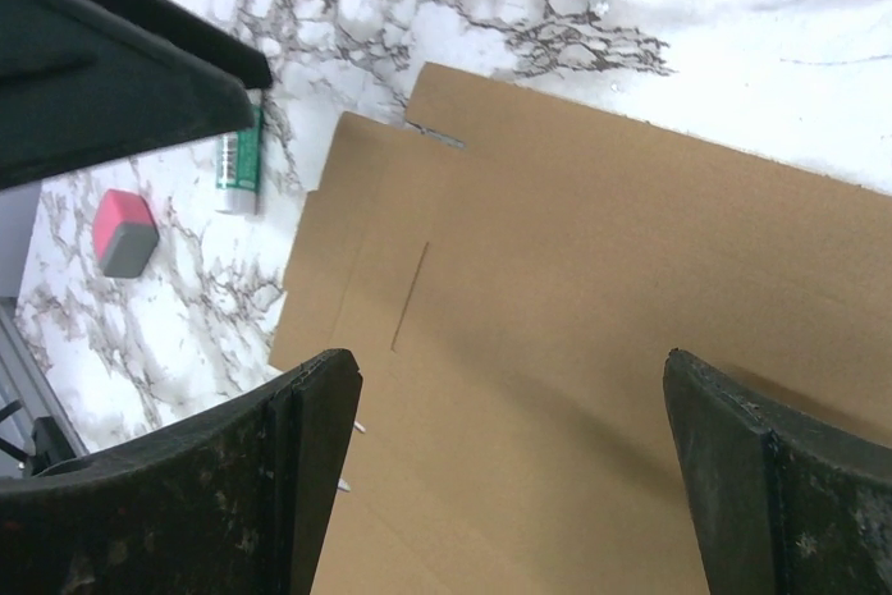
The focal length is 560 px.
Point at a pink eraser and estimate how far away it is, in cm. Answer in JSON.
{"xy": [123, 229], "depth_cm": 36.0}
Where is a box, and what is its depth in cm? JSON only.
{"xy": [538, 246], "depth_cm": 20.2}
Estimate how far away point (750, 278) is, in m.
0.161
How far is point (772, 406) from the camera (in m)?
0.100
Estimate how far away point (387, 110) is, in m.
0.251
